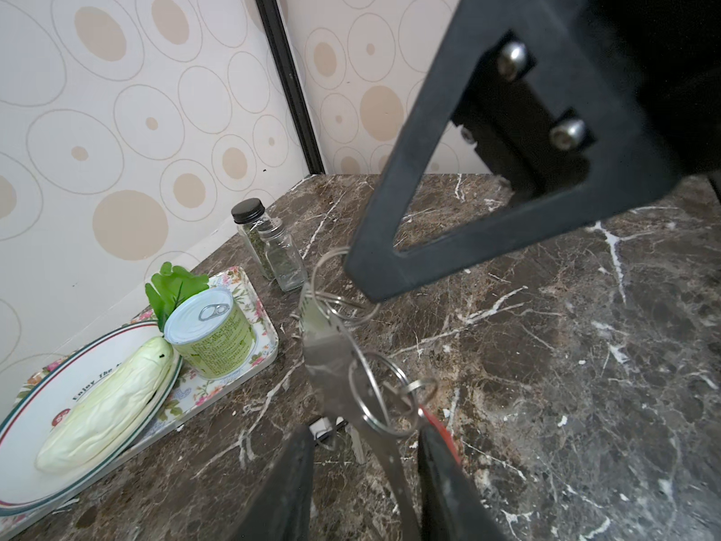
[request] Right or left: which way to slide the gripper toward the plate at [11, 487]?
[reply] left
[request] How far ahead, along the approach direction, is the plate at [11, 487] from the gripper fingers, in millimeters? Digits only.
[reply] 104
